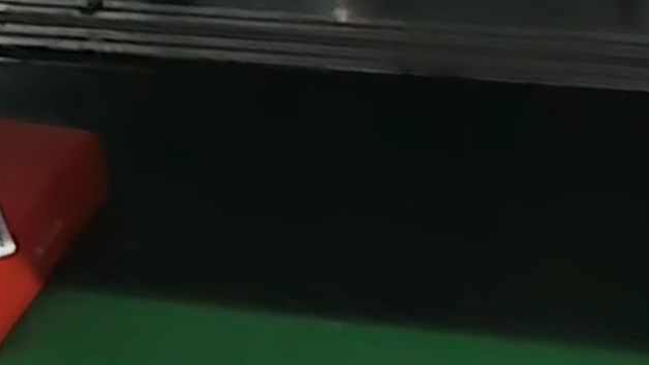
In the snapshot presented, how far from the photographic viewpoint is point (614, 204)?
882 mm

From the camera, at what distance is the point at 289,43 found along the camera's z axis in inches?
34.06

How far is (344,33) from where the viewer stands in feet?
2.913

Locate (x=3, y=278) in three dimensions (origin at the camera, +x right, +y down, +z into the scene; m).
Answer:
(-0.203, 0.061, 0.521)

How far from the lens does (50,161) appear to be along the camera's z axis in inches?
22.98

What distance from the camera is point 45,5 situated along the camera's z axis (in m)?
0.914

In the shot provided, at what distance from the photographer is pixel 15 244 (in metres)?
0.536

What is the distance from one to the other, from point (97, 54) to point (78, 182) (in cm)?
26.1

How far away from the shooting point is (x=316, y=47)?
0.861m

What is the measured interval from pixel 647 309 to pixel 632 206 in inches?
4.34

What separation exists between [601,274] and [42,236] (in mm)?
589

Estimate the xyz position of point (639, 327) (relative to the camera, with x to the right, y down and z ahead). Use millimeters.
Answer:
(333, 153, 854)

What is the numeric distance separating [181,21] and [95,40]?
10.5 centimetres

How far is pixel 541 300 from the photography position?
0.906m

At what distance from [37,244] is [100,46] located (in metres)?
0.308

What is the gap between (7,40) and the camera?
839 mm

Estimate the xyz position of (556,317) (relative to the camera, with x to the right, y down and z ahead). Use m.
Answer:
(0.257, 0.150, 0.895)

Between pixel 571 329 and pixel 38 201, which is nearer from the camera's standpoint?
pixel 38 201

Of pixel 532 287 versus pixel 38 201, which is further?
pixel 532 287
